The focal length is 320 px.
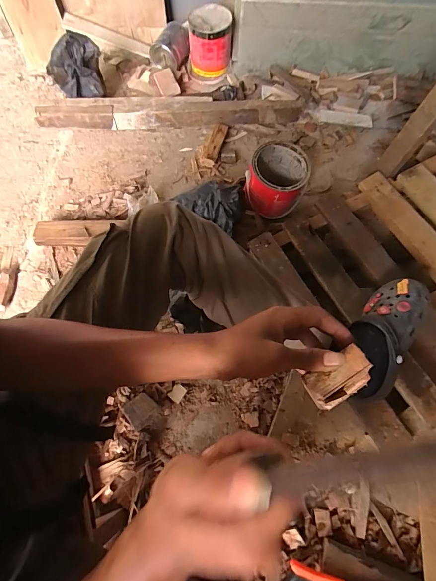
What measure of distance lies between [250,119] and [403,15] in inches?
26.50

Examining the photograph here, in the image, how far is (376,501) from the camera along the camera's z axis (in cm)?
64.5

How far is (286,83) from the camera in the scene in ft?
3.897

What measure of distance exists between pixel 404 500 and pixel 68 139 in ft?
4.388

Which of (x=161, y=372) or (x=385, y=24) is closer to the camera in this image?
(x=161, y=372)

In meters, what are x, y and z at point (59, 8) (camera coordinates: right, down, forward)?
(-0.570, -1.015, 1.163)

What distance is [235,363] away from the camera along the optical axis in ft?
1.003

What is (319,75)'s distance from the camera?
3.845 feet

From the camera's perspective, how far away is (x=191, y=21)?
110.1 cm

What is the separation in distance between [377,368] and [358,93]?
1055mm

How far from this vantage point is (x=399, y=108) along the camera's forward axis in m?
1.120

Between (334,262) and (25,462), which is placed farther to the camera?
(334,262)

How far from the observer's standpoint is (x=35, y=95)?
1224mm

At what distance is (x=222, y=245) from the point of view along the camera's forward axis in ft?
1.673

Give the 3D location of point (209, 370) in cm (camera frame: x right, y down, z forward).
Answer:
(-0.9, 7.9, 31.7)

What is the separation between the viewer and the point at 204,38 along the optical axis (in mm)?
1108

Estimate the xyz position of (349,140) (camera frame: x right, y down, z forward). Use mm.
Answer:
(447, -509, 1100)

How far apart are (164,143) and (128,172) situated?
16.6cm

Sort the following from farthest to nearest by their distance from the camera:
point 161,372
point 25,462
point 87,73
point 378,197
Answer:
point 87,73, point 378,197, point 25,462, point 161,372

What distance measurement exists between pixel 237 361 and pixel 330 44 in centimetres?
137.3

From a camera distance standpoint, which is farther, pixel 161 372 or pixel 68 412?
pixel 68 412

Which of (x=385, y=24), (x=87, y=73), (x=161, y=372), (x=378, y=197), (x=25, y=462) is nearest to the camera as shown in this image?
(x=161, y=372)

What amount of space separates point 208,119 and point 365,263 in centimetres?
70.6
